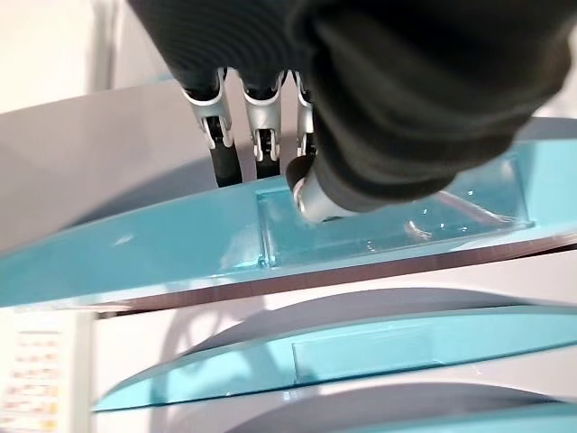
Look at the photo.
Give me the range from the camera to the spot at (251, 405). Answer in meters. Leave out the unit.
0.185

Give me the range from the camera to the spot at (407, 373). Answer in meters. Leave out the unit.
0.179

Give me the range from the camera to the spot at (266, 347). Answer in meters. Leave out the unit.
0.183

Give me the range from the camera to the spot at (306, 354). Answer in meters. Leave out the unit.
0.181

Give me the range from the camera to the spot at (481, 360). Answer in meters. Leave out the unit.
0.177

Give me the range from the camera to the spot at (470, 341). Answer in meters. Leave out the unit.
0.175

